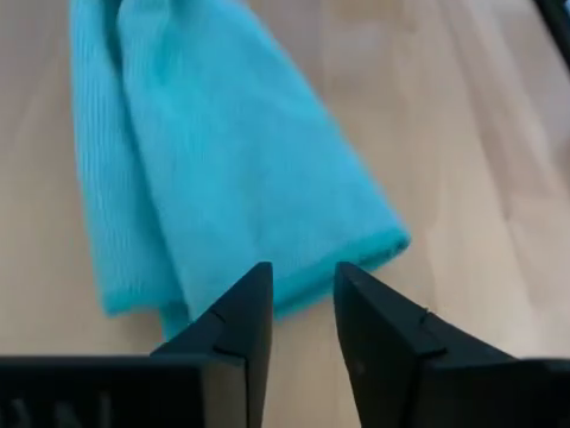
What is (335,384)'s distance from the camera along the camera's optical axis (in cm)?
13.8

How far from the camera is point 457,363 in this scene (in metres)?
0.06

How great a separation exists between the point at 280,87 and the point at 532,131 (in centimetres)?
16.3

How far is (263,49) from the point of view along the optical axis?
0.608ft

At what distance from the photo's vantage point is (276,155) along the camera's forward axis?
0.16 m

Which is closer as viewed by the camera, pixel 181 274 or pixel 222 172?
pixel 181 274

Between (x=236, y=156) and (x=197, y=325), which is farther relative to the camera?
(x=236, y=156)

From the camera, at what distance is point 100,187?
0.461 ft

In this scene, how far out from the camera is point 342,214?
14.8cm

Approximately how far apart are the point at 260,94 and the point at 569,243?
171 millimetres

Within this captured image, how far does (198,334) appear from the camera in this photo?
0.07 meters

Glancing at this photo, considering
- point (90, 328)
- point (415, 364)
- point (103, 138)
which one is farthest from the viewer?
point (103, 138)

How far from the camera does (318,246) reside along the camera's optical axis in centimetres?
14.0

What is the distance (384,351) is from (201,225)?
87mm

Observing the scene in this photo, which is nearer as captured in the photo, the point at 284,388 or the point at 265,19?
the point at 284,388

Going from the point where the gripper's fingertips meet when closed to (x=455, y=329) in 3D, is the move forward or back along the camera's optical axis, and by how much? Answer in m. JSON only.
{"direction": "back", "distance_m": 0.041}

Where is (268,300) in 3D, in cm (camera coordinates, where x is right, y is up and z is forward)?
(-0.4, -2.1, 9.5)

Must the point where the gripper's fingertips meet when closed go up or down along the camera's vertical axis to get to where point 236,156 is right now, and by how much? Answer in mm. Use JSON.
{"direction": "up", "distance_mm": 44}

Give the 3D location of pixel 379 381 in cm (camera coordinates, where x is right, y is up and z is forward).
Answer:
(1.8, -3.2, 7.4)

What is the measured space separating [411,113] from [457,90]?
0.147 feet

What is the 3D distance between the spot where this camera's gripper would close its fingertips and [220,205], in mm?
53

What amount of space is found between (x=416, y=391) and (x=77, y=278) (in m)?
0.12

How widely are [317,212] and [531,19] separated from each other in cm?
28.6

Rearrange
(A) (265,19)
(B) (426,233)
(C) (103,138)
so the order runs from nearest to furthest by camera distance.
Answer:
(C) (103,138) → (B) (426,233) → (A) (265,19)

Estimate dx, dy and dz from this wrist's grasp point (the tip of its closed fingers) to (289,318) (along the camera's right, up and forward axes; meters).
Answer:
(-0.003, -0.019, 0.036)

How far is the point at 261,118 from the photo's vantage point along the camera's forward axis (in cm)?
17.0

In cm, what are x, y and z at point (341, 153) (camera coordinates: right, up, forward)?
(2.4, 2.5, 16.5)
